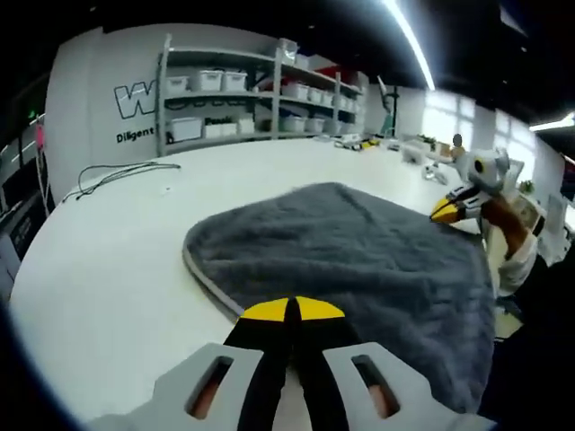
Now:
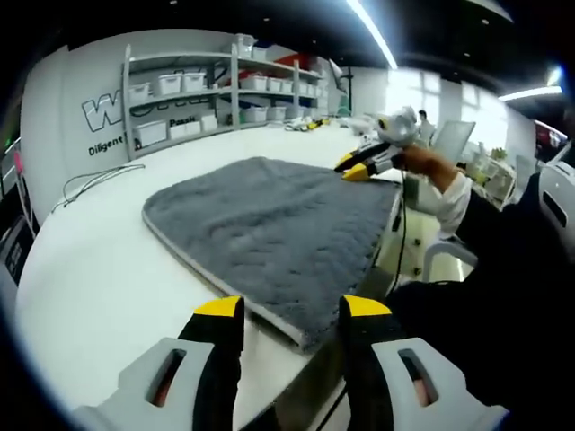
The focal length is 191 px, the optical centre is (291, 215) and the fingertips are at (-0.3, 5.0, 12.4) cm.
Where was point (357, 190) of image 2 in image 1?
[460, 247]
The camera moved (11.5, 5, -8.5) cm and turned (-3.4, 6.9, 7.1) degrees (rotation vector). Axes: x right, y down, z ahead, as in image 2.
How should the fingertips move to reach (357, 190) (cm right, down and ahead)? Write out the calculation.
Same point in image 1: (460, 247)
Lens distortion: too large to triangulate
Depth ≈ 30.8 cm
Right of the camera ≈ 11.2 cm
Down from the camera ≈ -4.2 cm
Offset = (right, down, depth) - fingertips = (11.2, -4.2, 30.8) - (-0.3, 5.0, 12.4) = (11.5, -9.2, 18.4) cm
Between the fingers? no
